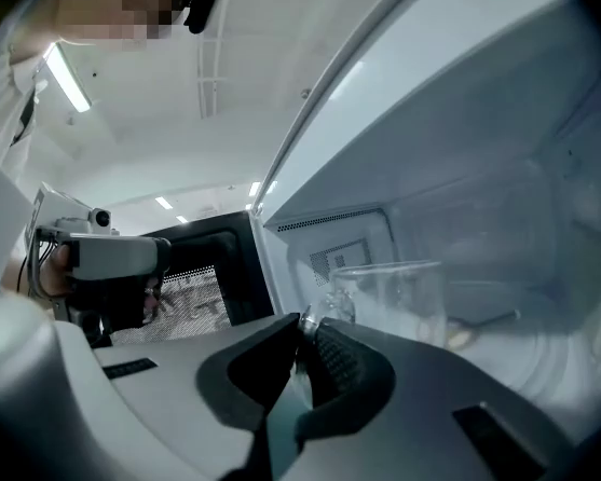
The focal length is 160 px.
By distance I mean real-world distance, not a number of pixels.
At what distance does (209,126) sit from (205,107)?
0.332m

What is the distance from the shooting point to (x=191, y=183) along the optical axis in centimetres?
220.0

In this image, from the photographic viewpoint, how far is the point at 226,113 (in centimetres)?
223.0

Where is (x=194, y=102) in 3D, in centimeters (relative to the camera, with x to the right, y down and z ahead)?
(-166.2, -208.6, 178.4)

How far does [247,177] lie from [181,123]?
4.968ft

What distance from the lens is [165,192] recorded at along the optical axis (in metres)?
2.081

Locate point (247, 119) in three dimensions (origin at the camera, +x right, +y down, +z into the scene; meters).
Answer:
(-0.949, -2.112, 2.374)

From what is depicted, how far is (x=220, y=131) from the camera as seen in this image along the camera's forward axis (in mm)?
2261

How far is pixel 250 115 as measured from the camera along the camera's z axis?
93.71 inches

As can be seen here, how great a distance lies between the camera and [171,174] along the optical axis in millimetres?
2066

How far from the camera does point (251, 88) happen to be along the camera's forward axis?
6.325ft

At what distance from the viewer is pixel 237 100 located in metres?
2.075

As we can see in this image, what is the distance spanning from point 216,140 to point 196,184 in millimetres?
810

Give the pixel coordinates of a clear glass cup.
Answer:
(394, 294)
